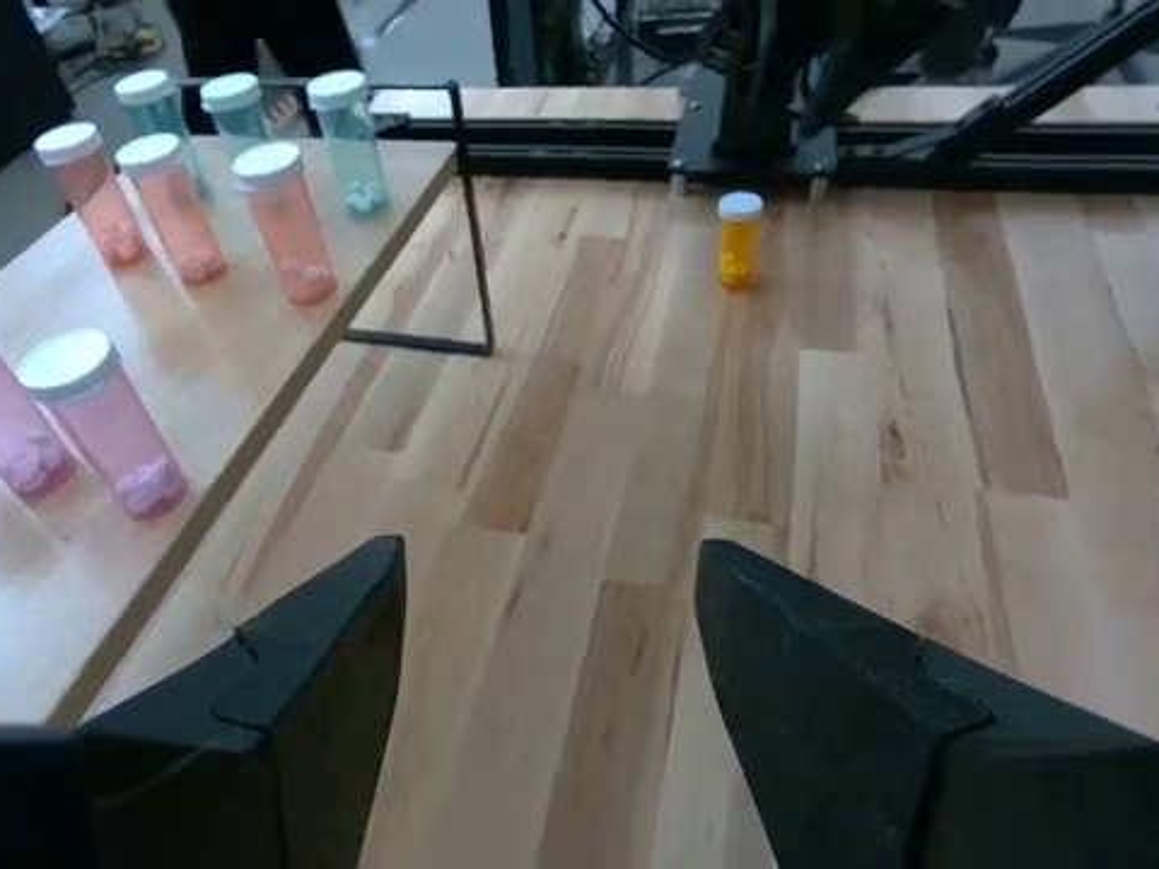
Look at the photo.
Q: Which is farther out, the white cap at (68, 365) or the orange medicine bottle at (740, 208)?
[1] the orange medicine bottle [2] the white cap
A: 1
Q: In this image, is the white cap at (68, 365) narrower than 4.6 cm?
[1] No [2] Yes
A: 2
